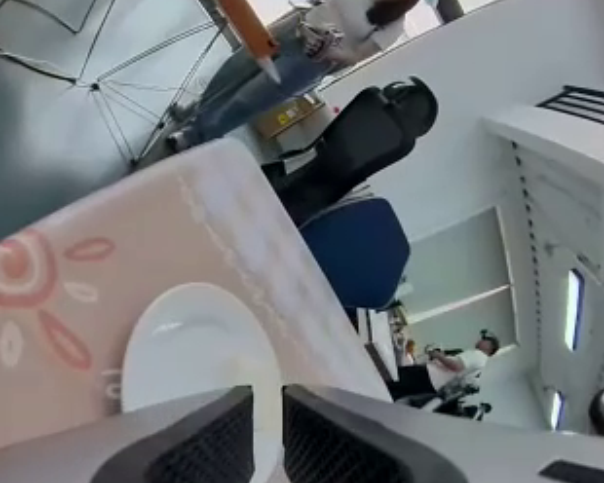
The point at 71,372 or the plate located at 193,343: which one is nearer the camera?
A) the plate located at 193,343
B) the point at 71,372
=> B) the point at 71,372
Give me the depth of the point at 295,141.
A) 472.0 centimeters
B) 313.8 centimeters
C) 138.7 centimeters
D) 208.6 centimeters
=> B) 313.8 centimeters
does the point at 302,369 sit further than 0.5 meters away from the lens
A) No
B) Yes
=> A) No
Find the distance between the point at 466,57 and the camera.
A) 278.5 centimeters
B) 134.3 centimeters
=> A) 278.5 centimeters
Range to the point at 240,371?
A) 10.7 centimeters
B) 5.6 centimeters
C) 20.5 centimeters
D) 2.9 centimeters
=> C) 20.5 centimeters
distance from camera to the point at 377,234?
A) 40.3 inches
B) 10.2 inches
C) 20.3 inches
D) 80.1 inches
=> A) 40.3 inches
